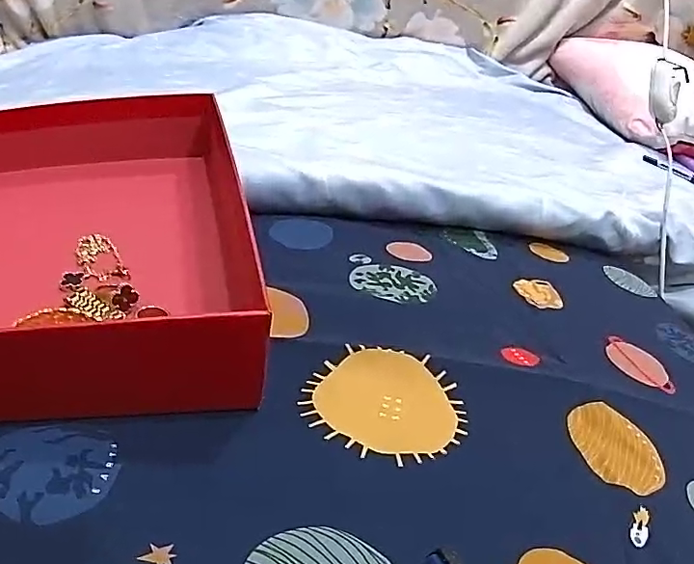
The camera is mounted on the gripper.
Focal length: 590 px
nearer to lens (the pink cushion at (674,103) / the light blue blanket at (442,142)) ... The pink cushion
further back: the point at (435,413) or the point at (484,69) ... The point at (484,69)
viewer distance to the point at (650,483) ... 227 mm
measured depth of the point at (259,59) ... 959 mm
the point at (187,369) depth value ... 209 mm
